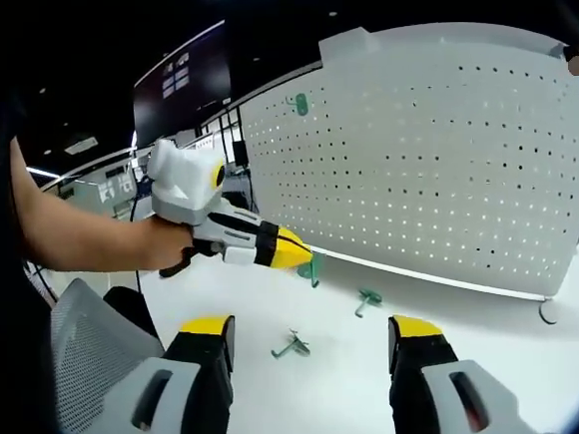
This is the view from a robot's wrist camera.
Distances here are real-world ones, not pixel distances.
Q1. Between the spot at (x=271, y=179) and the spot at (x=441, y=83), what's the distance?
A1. The distance separating the spot at (x=271, y=179) and the spot at (x=441, y=83) is roughly 0.411 m.

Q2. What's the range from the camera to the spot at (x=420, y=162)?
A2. The depth of the spot at (x=420, y=162) is 0.250 m.

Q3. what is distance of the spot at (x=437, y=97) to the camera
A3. Measured from the camera, the spot at (x=437, y=97) is 0.194 m away.

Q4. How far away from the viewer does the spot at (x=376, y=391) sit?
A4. The spot at (x=376, y=391) is at a depth of 0.152 m.

